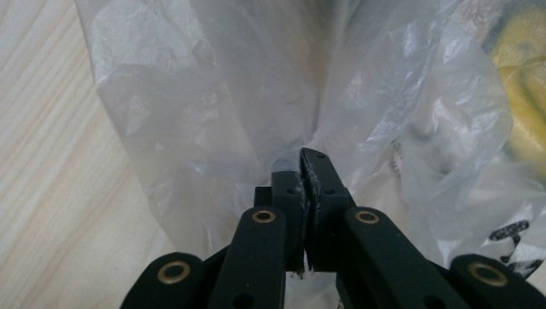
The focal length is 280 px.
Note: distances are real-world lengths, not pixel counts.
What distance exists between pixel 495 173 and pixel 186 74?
0.146 metres

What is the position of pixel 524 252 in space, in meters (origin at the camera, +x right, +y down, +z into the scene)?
(0.091, 0.036, 0.100)

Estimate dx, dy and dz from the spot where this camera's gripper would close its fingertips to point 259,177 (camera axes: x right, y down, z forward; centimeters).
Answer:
(-1.6, 0.2, 0.9)

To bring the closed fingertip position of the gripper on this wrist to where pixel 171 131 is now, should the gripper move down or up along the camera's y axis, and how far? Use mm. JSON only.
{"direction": "up", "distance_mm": 18}

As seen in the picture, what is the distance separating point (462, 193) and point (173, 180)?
0.119m

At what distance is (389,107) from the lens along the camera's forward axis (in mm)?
128

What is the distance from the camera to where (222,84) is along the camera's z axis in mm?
140

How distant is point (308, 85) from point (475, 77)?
0.249 feet

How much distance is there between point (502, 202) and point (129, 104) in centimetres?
16.7

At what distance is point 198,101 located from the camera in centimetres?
13.7

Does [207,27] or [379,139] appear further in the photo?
[207,27]

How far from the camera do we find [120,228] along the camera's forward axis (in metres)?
0.131

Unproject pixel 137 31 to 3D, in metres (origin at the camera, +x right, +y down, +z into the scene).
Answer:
(-0.073, -0.066, 0.149)

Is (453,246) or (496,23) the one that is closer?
(453,246)

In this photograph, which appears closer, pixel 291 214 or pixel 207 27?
pixel 291 214

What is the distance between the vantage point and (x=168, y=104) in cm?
13.6

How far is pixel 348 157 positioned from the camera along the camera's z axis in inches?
4.73

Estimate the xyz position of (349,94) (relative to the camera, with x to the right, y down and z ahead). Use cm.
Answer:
(3.6, -2.8, 13.1)

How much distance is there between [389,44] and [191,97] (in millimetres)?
101

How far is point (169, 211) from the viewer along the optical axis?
11.5cm

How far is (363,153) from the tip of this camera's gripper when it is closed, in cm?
3.1

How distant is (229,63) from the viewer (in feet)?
0.468

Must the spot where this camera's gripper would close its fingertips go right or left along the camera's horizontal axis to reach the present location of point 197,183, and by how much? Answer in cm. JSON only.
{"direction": "left", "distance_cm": 4.2}

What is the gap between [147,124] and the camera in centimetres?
13.2

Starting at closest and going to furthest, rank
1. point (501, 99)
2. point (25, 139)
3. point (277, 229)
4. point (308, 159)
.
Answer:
point (277, 229) < point (308, 159) < point (501, 99) < point (25, 139)

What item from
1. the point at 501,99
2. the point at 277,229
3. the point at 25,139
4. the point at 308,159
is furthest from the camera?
the point at 25,139

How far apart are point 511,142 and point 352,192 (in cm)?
7.0
